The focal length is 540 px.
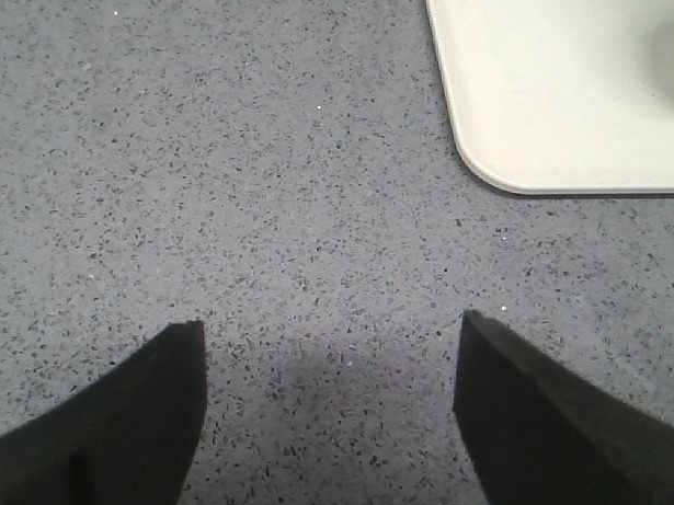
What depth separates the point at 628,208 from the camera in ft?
0.935

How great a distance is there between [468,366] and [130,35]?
11.04 inches

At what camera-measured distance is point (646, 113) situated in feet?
1.032

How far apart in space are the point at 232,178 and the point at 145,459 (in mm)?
196

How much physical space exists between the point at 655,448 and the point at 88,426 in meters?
0.074

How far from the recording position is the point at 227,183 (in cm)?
26.7

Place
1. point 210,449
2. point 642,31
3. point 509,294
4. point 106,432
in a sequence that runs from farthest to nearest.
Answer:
point 642,31 → point 509,294 → point 210,449 → point 106,432

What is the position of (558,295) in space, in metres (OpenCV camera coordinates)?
(0.105, 0.020, 0.259)

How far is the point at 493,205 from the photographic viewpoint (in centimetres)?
27.8

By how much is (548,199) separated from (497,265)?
0.051m

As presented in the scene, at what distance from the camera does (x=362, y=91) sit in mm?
302

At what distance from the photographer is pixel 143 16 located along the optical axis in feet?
1.014

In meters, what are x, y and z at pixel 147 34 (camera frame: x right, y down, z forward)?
(-0.108, -0.125, 0.303)

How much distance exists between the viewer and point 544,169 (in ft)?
0.948

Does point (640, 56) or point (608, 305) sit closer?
point (608, 305)

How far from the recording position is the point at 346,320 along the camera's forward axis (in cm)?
24.2

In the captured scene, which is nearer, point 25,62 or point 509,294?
point 509,294

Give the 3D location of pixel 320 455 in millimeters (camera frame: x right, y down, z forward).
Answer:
(-7, 80, 217)

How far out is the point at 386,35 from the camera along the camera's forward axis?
0.323 meters

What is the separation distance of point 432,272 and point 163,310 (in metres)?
0.124

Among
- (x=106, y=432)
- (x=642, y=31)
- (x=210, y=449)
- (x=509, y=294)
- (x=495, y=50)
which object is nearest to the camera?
(x=106, y=432)

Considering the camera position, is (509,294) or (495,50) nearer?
(509,294)

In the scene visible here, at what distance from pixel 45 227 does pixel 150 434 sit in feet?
0.635
